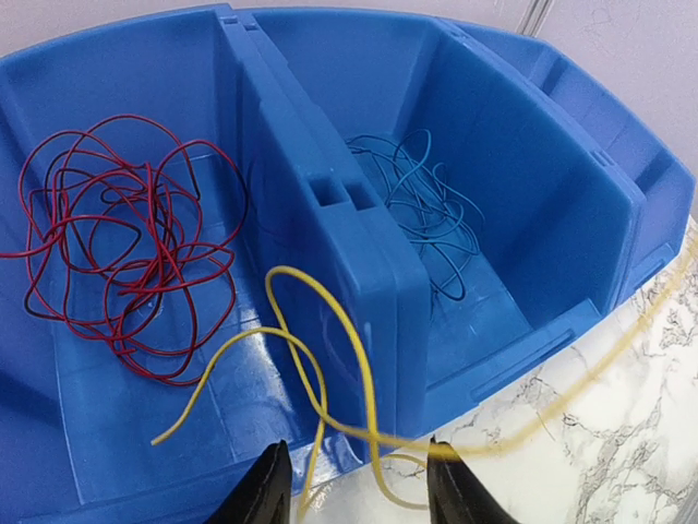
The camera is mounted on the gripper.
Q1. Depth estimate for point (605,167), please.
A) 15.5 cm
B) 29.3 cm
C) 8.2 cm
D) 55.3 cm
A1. A

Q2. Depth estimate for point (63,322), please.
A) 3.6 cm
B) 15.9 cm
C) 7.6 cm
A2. B

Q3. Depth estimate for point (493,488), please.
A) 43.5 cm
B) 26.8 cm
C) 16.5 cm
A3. C

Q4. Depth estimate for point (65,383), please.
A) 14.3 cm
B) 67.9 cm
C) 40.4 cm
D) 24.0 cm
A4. A

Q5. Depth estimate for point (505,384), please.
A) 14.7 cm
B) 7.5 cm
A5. A

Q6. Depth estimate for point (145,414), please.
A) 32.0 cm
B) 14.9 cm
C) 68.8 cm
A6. B

